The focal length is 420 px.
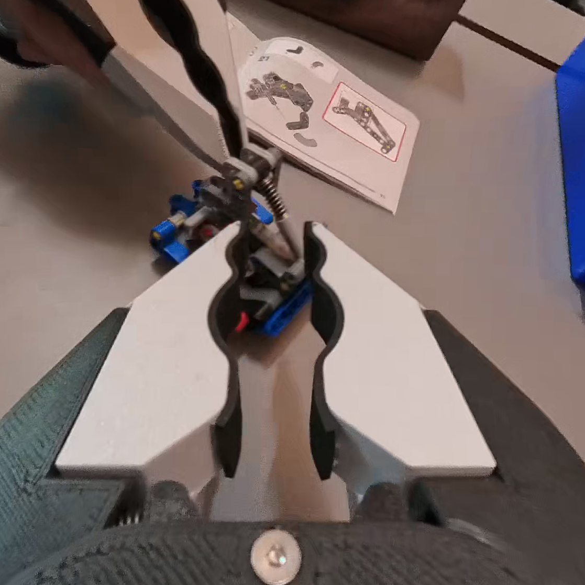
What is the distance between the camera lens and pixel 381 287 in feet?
0.33

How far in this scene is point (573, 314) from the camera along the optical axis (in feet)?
0.89

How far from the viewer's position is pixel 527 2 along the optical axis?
487 millimetres

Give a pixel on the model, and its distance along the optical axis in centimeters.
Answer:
[224, 201], 17.2 centimeters

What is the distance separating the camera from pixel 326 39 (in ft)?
1.09

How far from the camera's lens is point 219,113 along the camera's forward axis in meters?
0.18

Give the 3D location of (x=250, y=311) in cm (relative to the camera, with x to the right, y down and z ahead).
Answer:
(-1.9, 0.8, 18.9)

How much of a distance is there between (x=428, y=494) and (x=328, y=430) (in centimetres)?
1.8

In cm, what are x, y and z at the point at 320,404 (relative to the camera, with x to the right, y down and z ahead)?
(0.5, 1.9, 7.6)

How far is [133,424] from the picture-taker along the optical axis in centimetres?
7.0

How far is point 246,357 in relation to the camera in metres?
0.20

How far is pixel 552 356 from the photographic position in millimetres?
251
